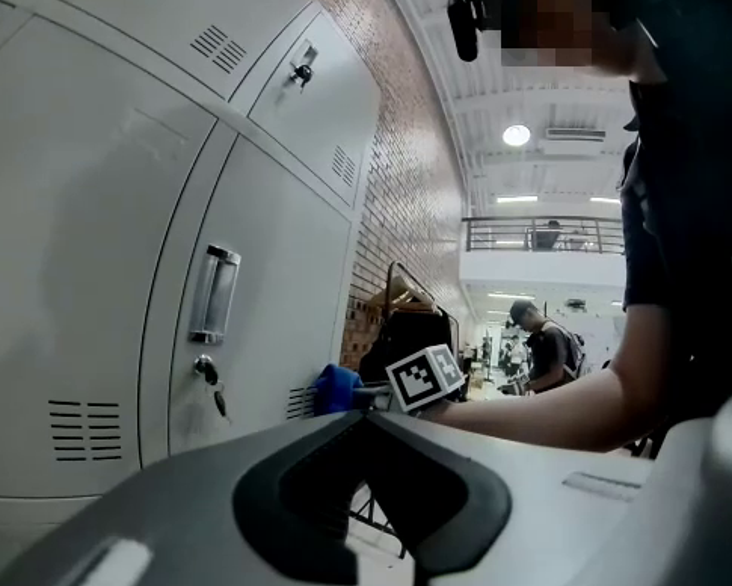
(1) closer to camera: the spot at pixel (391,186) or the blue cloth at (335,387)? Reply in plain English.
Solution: Comparing how far the spot at pixel (391,186) and the blue cloth at (335,387) are from the camera, the nearer is the blue cloth at (335,387).
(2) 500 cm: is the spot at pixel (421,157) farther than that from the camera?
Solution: no
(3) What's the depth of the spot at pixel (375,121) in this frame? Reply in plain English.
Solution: The scene depth at the spot at pixel (375,121) is 54.6 cm.
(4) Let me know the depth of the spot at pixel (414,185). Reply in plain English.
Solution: The scene depth at the spot at pixel (414,185) is 207.2 cm.
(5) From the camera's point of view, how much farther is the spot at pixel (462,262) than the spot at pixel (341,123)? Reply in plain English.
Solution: Seen from the camera, the spot at pixel (462,262) lies further off than the spot at pixel (341,123) by about 416.4 cm.
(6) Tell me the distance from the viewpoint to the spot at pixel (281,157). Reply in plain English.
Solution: Looking through the camera, the spot at pixel (281,157) is about 29.2 cm away.
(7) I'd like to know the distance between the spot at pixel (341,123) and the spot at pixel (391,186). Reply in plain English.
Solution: The distance from the spot at pixel (341,123) to the spot at pixel (391,186) is 134.3 cm.
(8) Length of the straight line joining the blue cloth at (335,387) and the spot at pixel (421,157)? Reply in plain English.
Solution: The real-world distance between the blue cloth at (335,387) and the spot at pixel (421,157) is approximately 263.2 cm.
